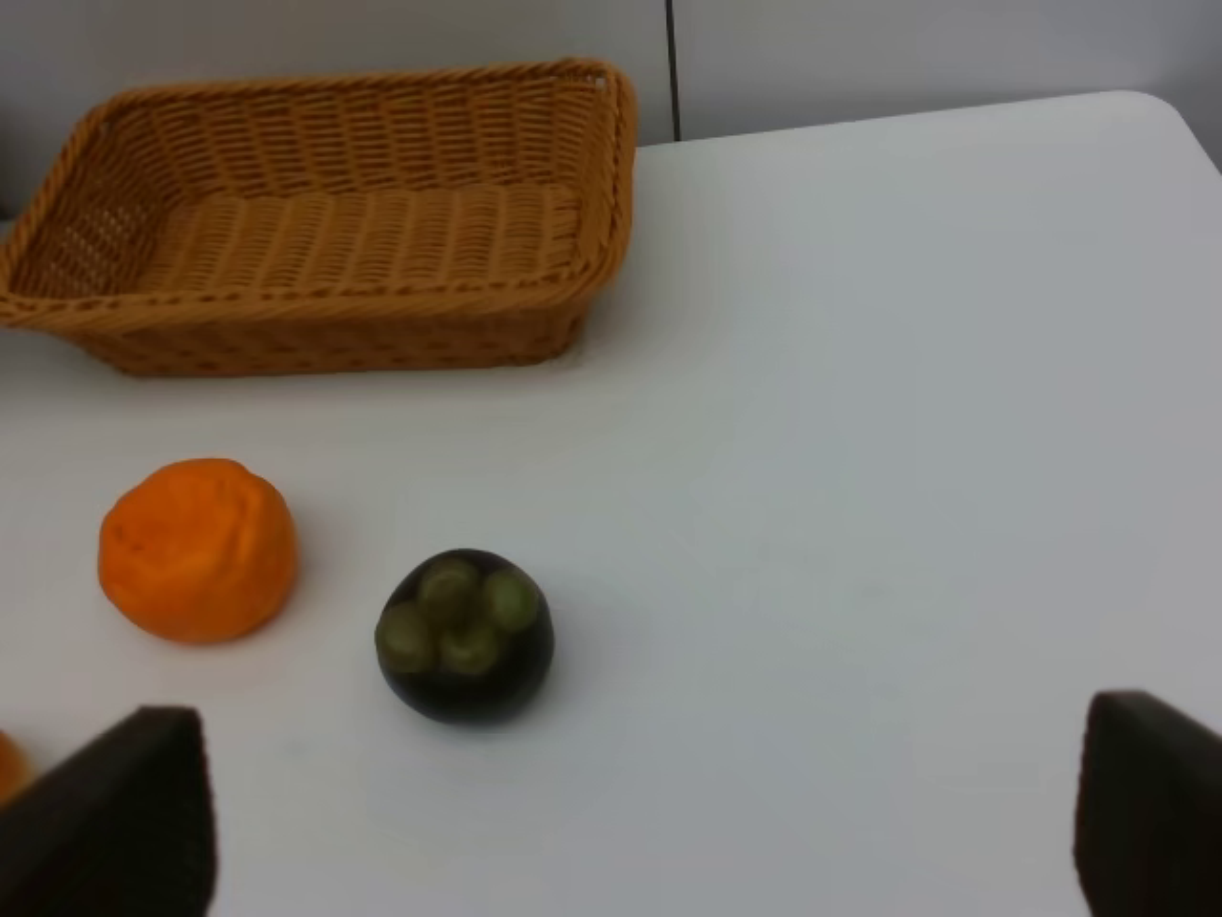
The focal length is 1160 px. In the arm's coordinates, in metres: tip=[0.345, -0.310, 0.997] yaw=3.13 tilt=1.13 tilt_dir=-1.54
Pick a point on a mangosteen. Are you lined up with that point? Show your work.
Mangosteen: at (466, 637)
Going straight down, the gripper lands: below the image
Error right in the image ≈ -0.063 m
Error up in the image ≈ 0.156 m
Image right, in the arm's axes = (cos(yaw), sin(yaw)) = (cos(3.13), sin(3.13)) = (-1.000, 0.012)
Image up, in the arm's axes = (-sin(yaw), cos(yaw)) = (-0.012, -1.000)
Move = error right × image right + error up × image up = -0.063 × (-1.000, 0.012) + 0.156 × (-0.012, -1.000) = (0.061, -0.157) m
Target = tip + move = (0.345, -0.310) + (0.061, -0.157) = (0.406, -0.467) m
Length of the move = √(0.061² + (-0.157)²) = 0.168 m
Lined up (within 0.02 m)? 0.168 ≥ 0.02, so no
